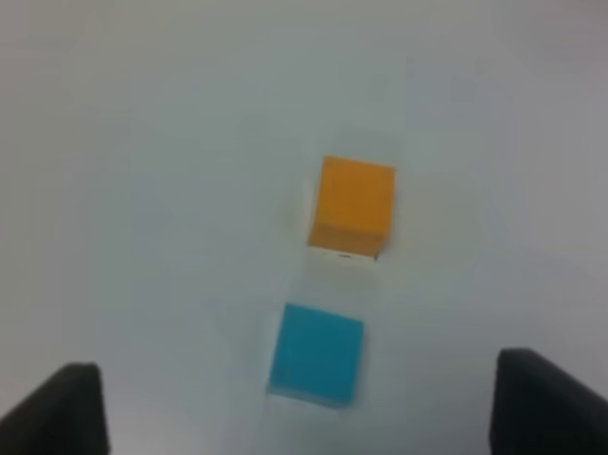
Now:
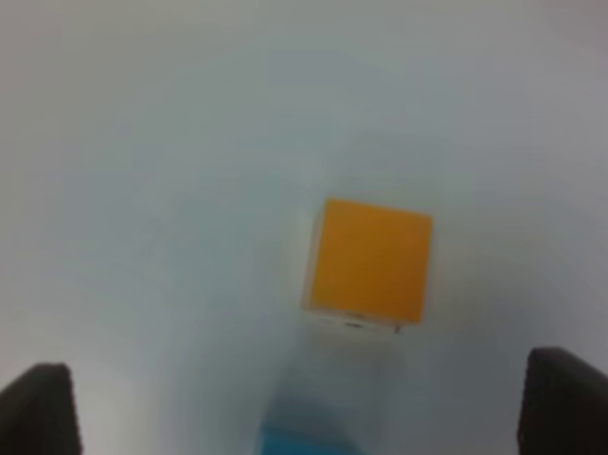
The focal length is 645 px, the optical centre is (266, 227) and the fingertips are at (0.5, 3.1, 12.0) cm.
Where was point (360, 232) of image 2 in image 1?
[347, 177]
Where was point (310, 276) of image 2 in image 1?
[313, 210]
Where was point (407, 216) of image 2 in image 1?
[379, 167]
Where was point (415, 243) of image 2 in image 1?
[384, 184]
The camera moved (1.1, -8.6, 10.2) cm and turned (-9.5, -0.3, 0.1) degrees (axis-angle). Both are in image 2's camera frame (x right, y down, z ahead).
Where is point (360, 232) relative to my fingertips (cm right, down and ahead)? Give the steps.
In image 1: (347, 177)
Lens distortion: small
Corrected for the turn = (347, 177) rotated by (9.5, 0.3, -0.1) degrees = (353, 67)
Shift in y = 67 - 232 = -165 px
Pixels from centre = 67 - 227 = -160 px
Depth = (focal length * move down - pixels from centre * move ahead) / shift = (645 * (-8.6) - (-160) * 10.2) / (-165) = (-5547 - (-1632)) / (-165) = -3915 / (-165) = 23.7 cm
Right of the camera = (x - centre x) * depth / focal length = (360 - 266) * 23.7 / 645 = 3.5 cm
Down from the camera = (y - centre y) * depth / focal length = (232 - 227) * 23.7 / 645 = 0.2 cm
Offset = (right, down, depth) - fingertips = (3.5, 0.2, 23.7) - (0.5, 3.1, 12.0) = (3.0, -2.9, 11.7) cm
Would the fingertips close on that exact spot? no
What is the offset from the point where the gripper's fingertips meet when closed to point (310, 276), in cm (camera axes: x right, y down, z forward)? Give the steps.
In image 1: (313, 210)
Lens distortion: small
Corrected for the turn = (313, 210) rotated by (9.5, 0.3, -0.1) degrees = (317, 101)
Shift in y = 101 - 276 = -175 px
Pixels from centre = 101 - 227 = -126 px
Depth = (focal length * move down - pixels from centre * move ahead) / shift = (645 * (-8.6) - (-126) * 10.2) / (-175) = (-5547 - (-1285.2)) / (-175) = -4261.8 / (-175) = 24.4 cm
Right of the camera = (x - centre x) * depth / focal length = (310 - 266) * 24.4 / 645 = 1.7 cm
Down from the camera = (y - centre y) * depth / focal length = (276 - 227) * 24.4 / 645 = 1.9 cm
Offset = (right, down, depth) - fingertips = (1.7, 1.9, 24.4) - (0.5, 3.1, 12.0) = (1.2, -1.2, 12.4) cm
Would the fingertips close on that exact spot? no
